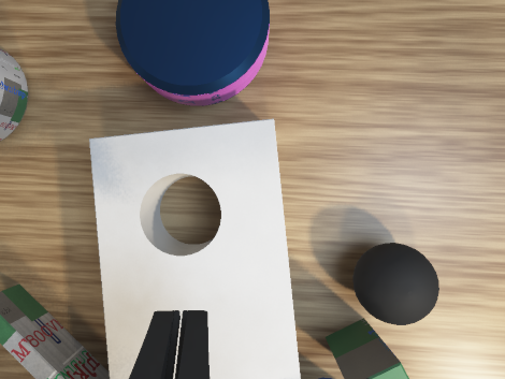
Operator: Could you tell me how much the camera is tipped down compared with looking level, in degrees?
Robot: 89°
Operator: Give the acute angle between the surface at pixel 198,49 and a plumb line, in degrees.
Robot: 90°
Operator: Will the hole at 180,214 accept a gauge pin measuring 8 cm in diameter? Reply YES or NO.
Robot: NO
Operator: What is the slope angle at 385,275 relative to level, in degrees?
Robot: 38°
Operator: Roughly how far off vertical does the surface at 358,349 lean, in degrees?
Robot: 0°
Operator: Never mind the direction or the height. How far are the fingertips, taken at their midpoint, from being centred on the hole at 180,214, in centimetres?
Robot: 3 cm
